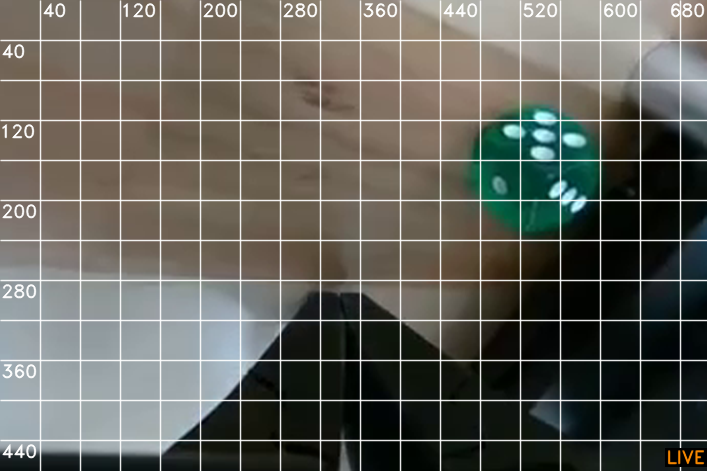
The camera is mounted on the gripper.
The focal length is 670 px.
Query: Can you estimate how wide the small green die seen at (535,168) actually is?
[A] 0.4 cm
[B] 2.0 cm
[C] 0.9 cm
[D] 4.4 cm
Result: B
